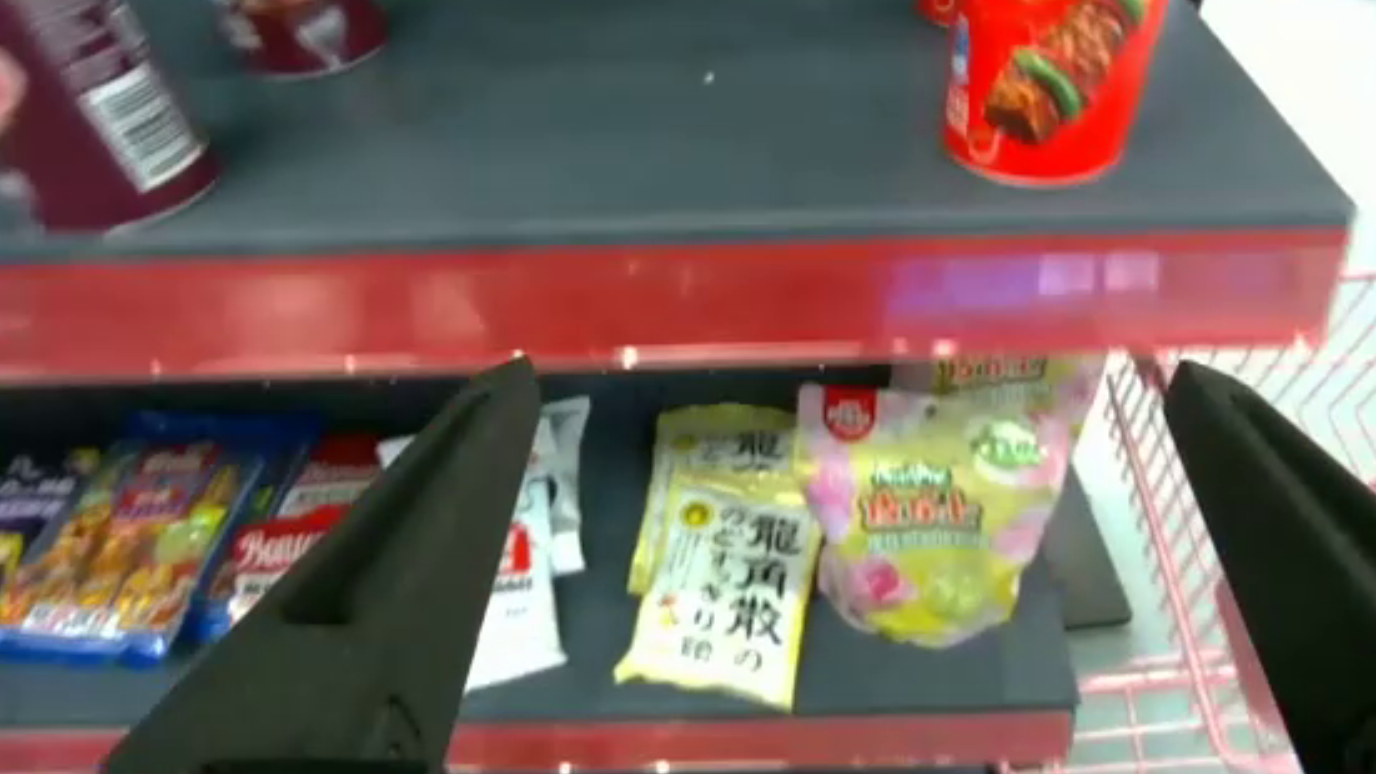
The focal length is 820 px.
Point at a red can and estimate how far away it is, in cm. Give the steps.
Pixel: (1057, 23)
Endpoints: (952, 74), (1145, 74)
Size in the image = 1145 − 952 = 193 px
Physical size ≈ 6.0 cm
Distance from the camera = focal length × physical size ÷ size in the image = 820 × 6.0 ÷ 193 = 25.5 cm
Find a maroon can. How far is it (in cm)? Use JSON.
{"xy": [298, 13], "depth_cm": 35.2}
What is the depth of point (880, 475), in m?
0.533
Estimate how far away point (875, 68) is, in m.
0.354
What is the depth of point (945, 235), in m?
0.272
